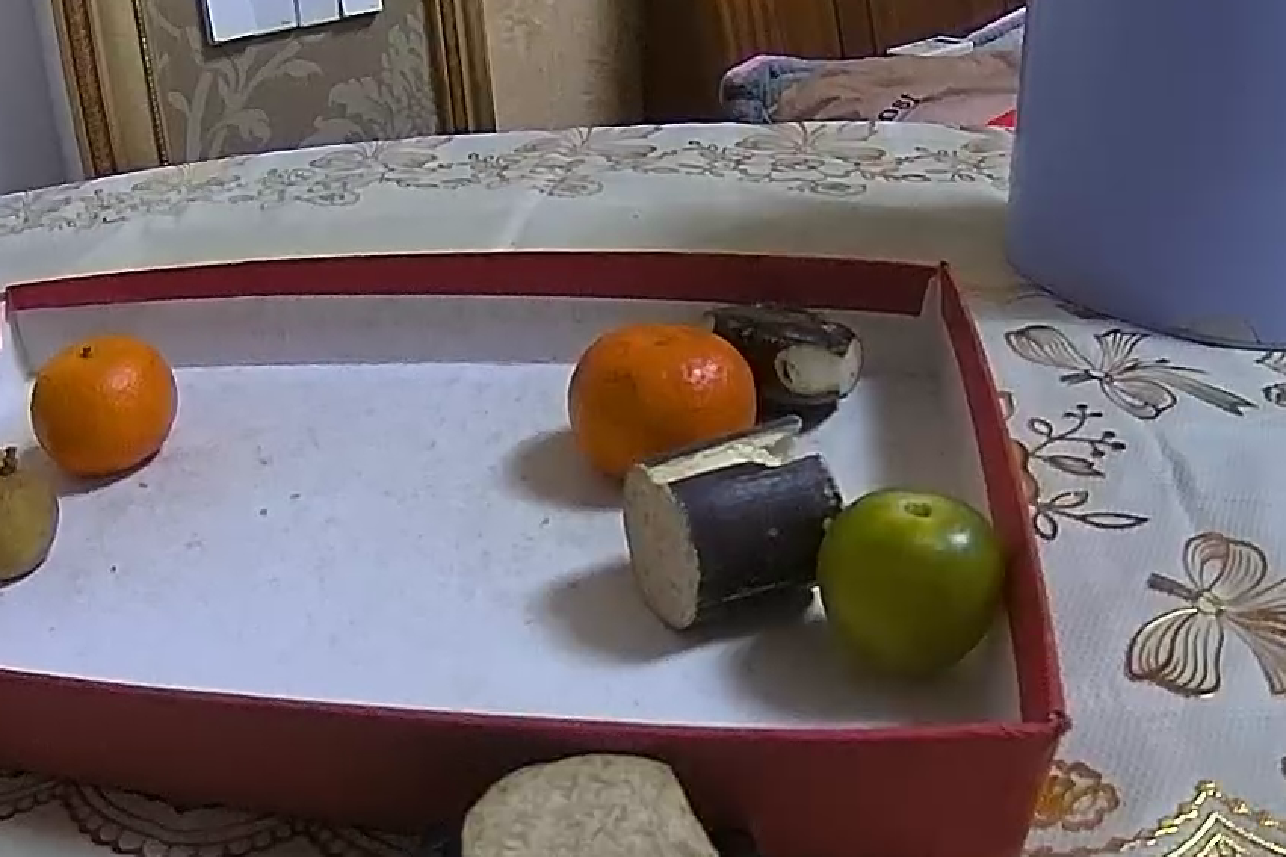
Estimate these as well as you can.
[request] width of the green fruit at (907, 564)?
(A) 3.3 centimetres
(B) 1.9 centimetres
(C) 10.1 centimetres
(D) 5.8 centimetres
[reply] A
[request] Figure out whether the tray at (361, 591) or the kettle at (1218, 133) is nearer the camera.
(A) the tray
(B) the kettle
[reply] A
